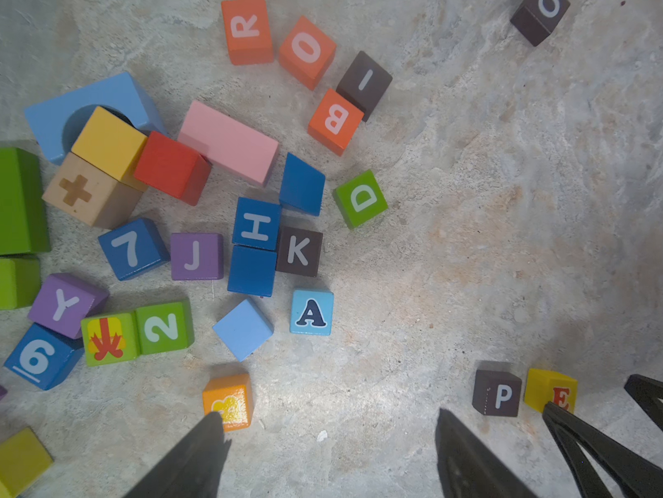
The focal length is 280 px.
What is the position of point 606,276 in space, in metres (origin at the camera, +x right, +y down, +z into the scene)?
(0.237, 0.022, 0.237)

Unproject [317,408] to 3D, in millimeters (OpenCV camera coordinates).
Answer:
(-11, 112, 204)

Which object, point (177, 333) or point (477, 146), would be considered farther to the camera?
point (477, 146)

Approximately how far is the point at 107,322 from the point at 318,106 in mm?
191

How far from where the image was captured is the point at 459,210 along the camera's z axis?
8.64 inches

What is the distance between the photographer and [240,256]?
0.18 metres

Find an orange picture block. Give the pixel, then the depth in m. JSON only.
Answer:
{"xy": [228, 404], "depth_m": 0.178}

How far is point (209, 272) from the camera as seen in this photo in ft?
0.59

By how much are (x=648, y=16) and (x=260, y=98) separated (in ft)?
1.08

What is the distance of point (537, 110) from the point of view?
0.23 meters

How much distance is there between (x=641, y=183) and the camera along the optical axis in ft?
0.79

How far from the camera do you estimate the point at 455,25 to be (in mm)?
219

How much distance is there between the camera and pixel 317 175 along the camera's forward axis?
196 mm

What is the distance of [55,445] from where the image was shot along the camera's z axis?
180 millimetres

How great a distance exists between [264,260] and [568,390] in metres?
0.25

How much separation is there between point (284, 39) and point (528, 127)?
200mm
